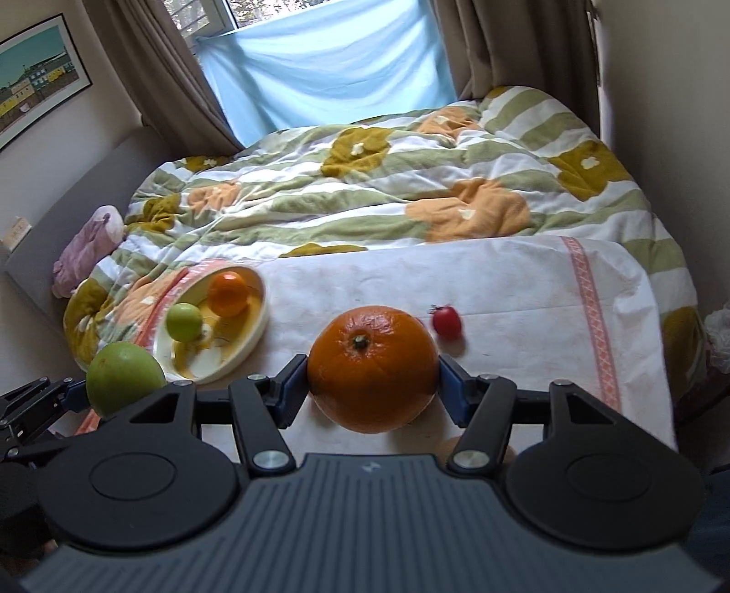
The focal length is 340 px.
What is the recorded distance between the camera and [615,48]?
28.06 inches

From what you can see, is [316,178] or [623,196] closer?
[623,196]

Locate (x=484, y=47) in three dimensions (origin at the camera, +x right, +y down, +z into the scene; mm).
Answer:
(398, -804, 924)

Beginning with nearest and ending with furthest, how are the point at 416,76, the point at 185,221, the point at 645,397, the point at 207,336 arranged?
the point at 645,397, the point at 207,336, the point at 185,221, the point at 416,76

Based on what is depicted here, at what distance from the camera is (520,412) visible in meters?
0.085

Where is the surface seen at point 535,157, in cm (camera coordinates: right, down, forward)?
(43.9, -32.4, 78.0)

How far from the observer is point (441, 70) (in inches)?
50.13

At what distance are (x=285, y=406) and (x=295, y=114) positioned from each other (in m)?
1.708

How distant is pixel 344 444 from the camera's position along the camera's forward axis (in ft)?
0.944

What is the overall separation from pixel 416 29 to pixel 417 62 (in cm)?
16.2

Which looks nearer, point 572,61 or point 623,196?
point 623,196

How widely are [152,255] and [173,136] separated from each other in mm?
874

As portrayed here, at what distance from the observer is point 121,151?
48.74 inches

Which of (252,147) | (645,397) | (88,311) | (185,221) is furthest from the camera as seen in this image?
(252,147)

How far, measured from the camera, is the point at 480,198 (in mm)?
743

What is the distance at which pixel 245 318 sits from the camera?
43.2cm

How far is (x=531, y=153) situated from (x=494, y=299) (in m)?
0.642

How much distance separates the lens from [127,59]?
1106 mm

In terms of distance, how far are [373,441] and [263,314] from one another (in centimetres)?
19.9

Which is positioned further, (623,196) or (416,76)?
(416,76)

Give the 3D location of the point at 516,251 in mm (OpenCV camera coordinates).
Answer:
(178, -36, 385)

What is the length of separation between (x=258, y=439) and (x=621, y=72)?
134.1 centimetres

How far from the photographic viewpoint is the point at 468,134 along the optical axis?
979 mm
